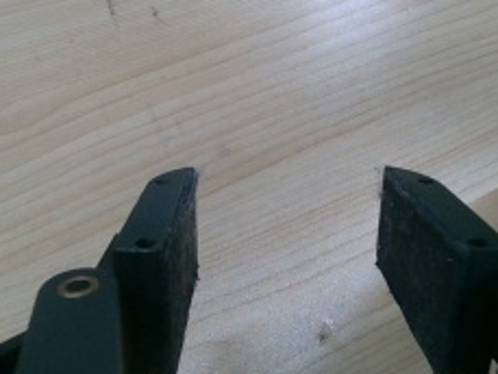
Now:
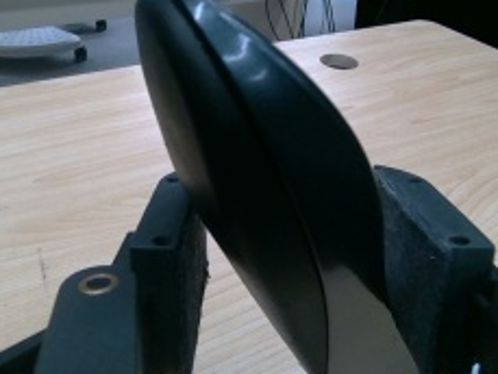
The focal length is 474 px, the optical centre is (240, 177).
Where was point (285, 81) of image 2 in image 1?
moved
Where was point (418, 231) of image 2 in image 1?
on the gripper
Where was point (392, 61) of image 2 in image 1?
out of view
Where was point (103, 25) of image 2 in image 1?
out of view
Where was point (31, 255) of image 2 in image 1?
out of view
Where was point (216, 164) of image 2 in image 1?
moved
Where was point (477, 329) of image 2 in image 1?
on the gripper
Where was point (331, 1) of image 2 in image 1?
out of view
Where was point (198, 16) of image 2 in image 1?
out of view
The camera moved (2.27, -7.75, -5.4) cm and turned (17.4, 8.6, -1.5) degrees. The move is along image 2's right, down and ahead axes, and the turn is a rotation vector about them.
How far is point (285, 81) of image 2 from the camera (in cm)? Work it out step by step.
Same point in image 1: it moved, so can't triangulate
Depth ≈ 7.0 cm
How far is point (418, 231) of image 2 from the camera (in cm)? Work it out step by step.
Same point in image 1: it moves with the camera, so can't triangulate
Depth ≈ 8.1 cm
